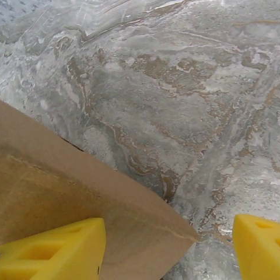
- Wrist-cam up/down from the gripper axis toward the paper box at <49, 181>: Up
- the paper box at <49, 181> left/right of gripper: Left
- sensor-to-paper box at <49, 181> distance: 75 millimeters
